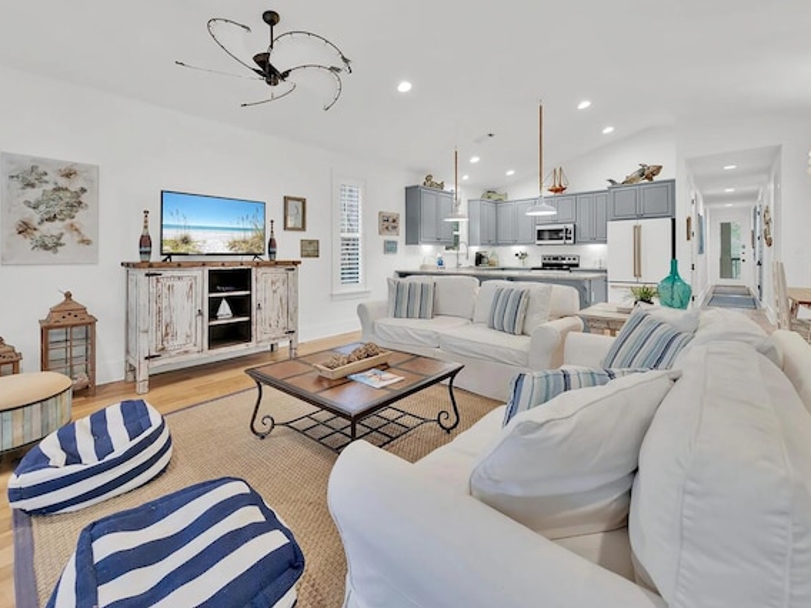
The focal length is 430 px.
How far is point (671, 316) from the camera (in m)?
1.99
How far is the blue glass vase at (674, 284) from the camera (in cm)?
298.4
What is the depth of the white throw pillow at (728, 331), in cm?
149.7
